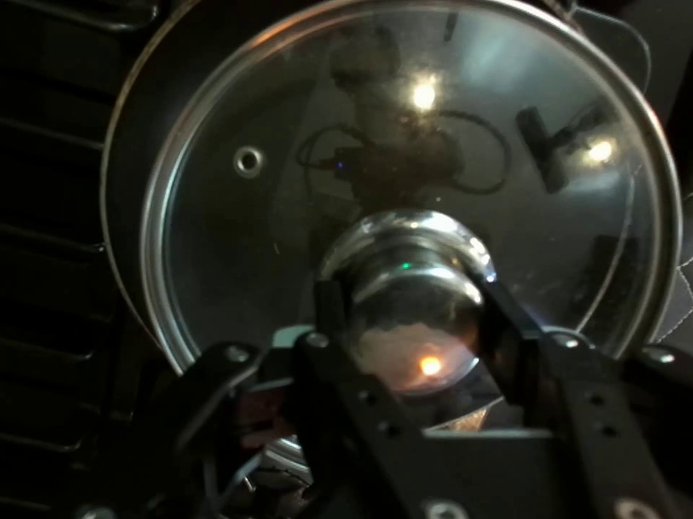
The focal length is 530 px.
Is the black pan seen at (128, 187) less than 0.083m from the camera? No
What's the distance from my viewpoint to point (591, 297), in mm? 200mm
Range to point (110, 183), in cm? 19cm
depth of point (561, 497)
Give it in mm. 84mm
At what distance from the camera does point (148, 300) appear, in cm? 19cm
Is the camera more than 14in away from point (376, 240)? No
